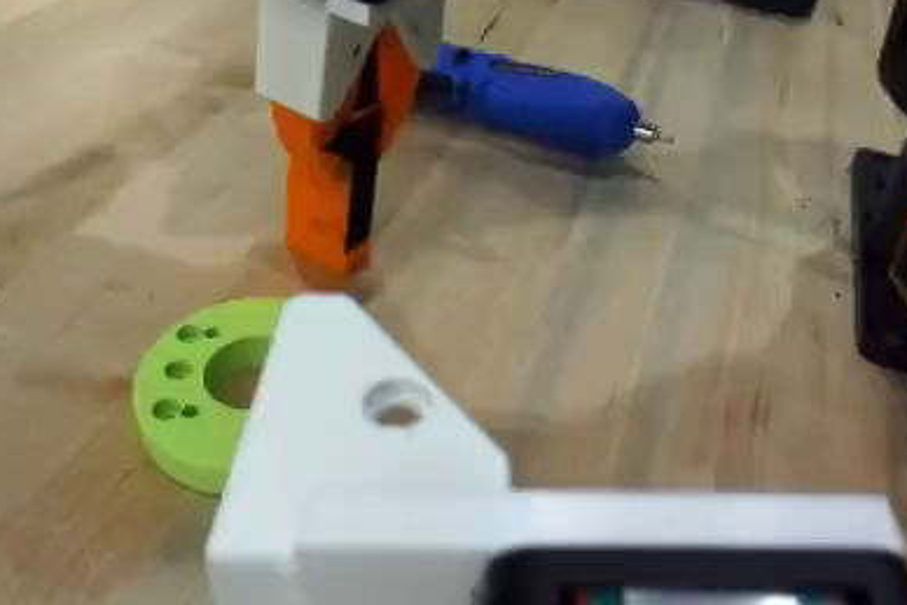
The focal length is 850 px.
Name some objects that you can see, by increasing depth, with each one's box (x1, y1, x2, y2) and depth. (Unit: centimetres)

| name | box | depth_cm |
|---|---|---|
| green round disc | [131, 299, 283, 495] | 32.5 |
| blue electric screwdriver | [418, 44, 666, 159] | 51.0 |

